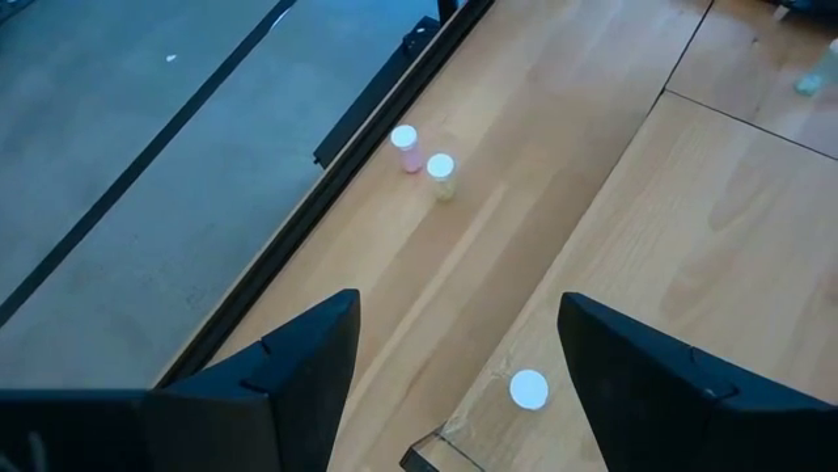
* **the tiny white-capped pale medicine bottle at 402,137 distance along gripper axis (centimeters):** 35.2
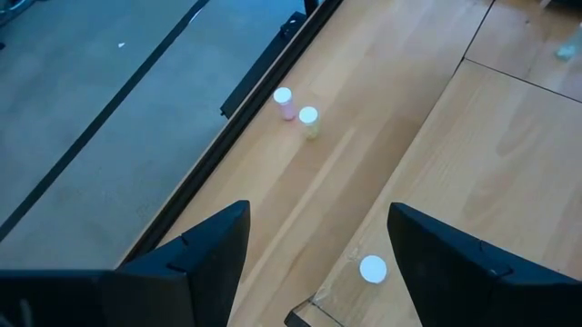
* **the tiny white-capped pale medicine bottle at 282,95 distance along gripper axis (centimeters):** 35.1
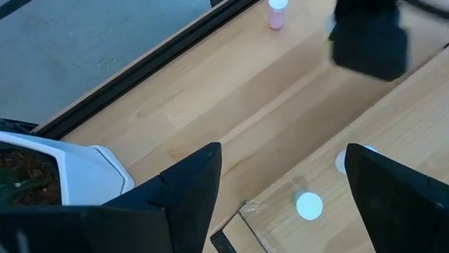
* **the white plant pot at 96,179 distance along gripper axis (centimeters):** 15.3
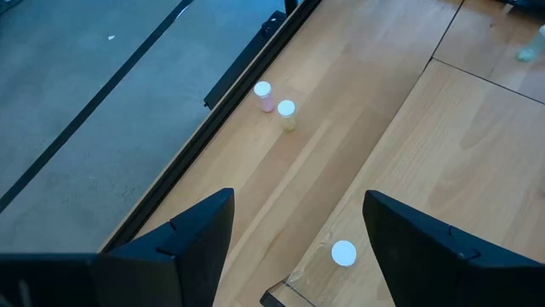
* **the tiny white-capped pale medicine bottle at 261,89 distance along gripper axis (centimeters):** 35.3
